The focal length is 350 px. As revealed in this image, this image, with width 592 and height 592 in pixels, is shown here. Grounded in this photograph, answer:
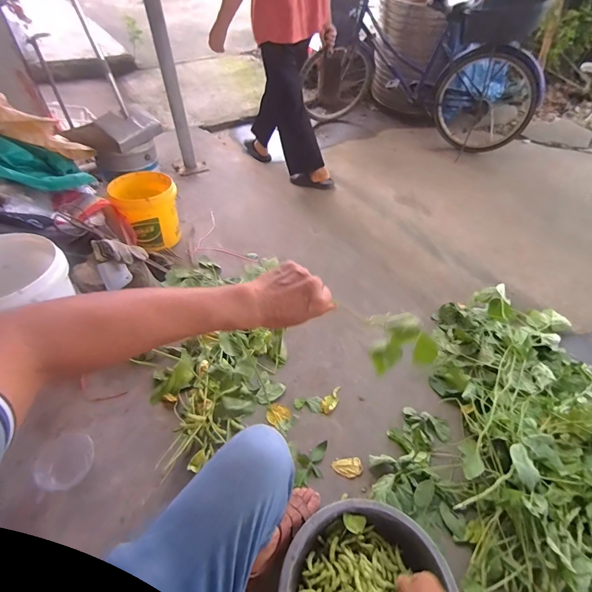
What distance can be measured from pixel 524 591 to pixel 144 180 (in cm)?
182.3

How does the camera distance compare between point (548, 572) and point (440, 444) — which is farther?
point (440, 444)

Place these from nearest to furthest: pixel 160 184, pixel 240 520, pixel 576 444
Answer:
pixel 240 520 < pixel 576 444 < pixel 160 184

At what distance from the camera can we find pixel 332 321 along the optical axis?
1176 millimetres

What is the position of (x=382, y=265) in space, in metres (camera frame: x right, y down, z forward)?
(0.398, -0.139, 1.592)

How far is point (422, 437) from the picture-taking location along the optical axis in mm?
991

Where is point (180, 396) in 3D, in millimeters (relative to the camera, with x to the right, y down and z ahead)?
(-353, 308, 1059)

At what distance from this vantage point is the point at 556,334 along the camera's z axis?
127.0cm

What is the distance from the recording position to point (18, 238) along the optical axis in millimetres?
1061

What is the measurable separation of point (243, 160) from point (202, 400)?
1.881m

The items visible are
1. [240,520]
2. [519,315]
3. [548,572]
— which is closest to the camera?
[240,520]

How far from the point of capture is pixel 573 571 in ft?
2.308

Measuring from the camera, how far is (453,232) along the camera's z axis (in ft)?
5.985

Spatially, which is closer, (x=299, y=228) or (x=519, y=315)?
(x=519, y=315)

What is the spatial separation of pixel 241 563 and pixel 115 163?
1607mm

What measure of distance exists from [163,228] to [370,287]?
946mm

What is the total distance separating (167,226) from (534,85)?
2250mm

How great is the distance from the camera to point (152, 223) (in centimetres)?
147.6

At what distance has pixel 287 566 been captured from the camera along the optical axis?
0.717 metres

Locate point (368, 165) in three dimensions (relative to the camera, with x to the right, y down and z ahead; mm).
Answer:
(485, -867, 2299)

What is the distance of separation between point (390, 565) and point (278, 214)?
5.064 feet

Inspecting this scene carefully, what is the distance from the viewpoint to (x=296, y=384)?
43.53 inches

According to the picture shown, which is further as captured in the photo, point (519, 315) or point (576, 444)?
point (519, 315)
